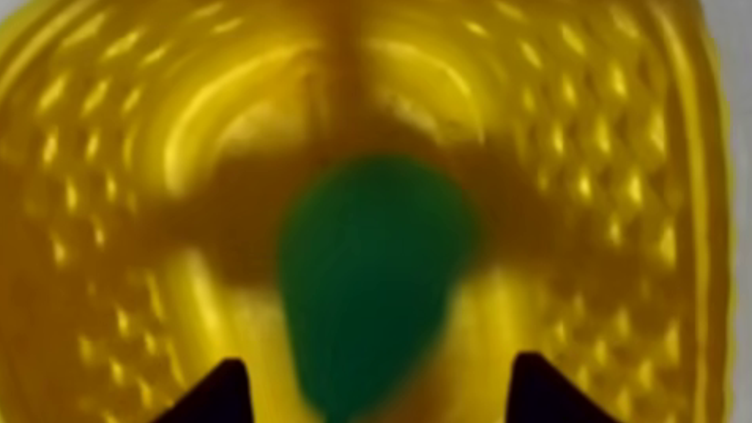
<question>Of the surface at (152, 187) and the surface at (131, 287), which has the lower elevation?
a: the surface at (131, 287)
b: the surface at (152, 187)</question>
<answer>b</answer>
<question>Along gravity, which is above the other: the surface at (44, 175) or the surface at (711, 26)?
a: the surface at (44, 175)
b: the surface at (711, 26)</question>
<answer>a</answer>
